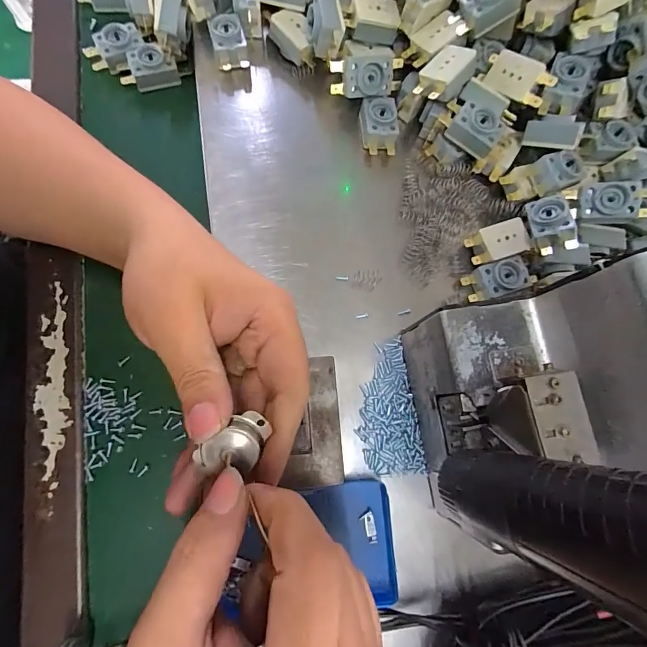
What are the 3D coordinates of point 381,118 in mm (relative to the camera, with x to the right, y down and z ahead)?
(47, -165, 302)

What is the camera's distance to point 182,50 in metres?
0.320

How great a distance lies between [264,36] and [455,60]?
0.167 metres

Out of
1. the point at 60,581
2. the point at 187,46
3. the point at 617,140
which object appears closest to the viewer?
the point at 60,581

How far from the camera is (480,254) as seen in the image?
28.5 centimetres

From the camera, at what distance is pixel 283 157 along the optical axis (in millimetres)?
305

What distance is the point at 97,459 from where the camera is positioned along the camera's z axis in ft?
0.853

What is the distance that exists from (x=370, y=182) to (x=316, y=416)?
0.639 ft

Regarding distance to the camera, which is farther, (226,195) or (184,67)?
(184,67)

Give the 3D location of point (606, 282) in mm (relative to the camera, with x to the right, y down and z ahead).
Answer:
(126, -18, 167)

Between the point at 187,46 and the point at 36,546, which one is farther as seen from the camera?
the point at 187,46

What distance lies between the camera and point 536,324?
0.207 metres

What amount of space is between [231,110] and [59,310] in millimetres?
206

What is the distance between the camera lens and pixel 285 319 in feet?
0.548

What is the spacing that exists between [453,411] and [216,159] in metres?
0.253

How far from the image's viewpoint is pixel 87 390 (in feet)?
0.880

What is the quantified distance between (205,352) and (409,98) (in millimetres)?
272

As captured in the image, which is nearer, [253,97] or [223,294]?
[223,294]

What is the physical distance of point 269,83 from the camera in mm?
323

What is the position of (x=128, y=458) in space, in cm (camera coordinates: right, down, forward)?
(-13.6, 9.4, 26.2)

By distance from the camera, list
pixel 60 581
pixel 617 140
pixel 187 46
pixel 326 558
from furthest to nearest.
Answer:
pixel 187 46
pixel 617 140
pixel 60 581
pixel 326 558

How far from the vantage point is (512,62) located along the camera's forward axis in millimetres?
282

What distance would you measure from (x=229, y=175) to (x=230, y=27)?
122mm
